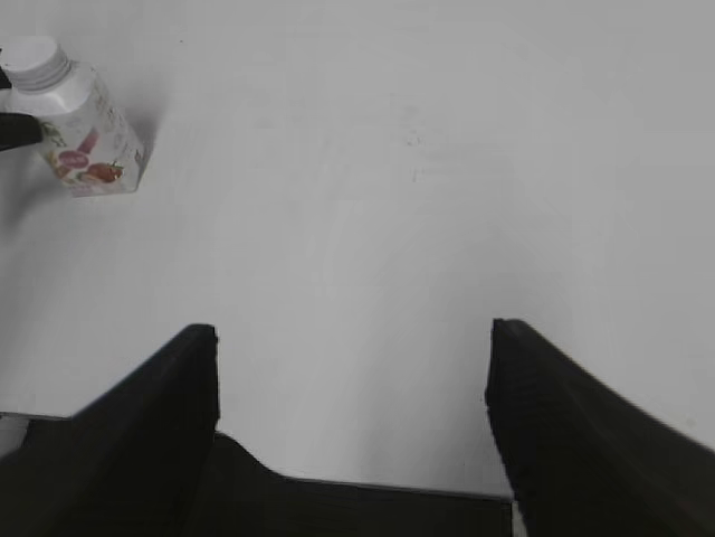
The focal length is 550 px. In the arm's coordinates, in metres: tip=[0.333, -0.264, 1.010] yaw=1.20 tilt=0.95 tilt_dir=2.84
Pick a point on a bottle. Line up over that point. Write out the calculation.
Bottle: pixel (91, 145)
Where the gripper would land: (382, 487)
Gap right in the picture ≈ -0.195 m
Gap up in the picture ≈ 0.219 m
Picture right, in the arm's axes = (cos(yaw), sin(yaw)) = (cos(1.20), sin(1.20)) = (0.362, 0.932)
Picture up, in the arm's axes = (-sin(yaw), cos(yaw)) = (-0.932, 0.362)
Move = gap right × picture right + gap up × picture up = -0.195 × (0.362, 0.932) + 0.219 × (-0.932, 0.362) = (-0.275, -0.102) m
Goal = tip + move = (0.333, -0.264) + (-0.275, -0.102) = (0.058, -0.366) m
Distance to move = √((-0.275)² + (-0.102)²) = 0.293 m
Lined up already (within 0.02 m)? 0.293 ≥ 0.02, so no
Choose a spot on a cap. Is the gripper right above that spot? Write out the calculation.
Cap: pixel (34, 60)
Where the gripper would land: (382, 487)
Gap right in the picture ≈ -0.204 m
Gap up in the picture ≈ 0.234 m
Picture right, in the arm's axes = (cos(yaw), sin(yaw)) = (cos(1.20), sin(1.20)) = (0.362, 0.932)
Picture up, in the arm's axes = (-sin(yaw), cos(yaw)) = (-0.932, 0.362)
Move = gap right × picture right + gap up × picture up = -0.204 × (0.362, 0.932) + 0.234 × (-0.932, 0.362) = (-0.292, -0.105) m
Goal = tip + move = (0.333, -0.264) + (-0.292, -0.105) = (0.041, -0.369) m
Distance to move = √((-0.292)² + (-0.105)²) = 0.310 m
Lined up (within 0.02 m)? 0.310 ≥ 0.02, so no
